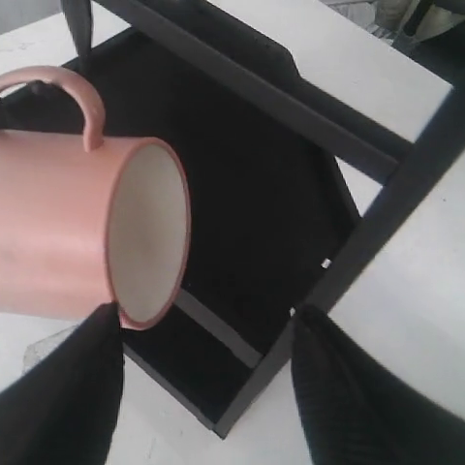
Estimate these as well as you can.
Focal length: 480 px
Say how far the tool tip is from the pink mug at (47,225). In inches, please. ~3.6 in
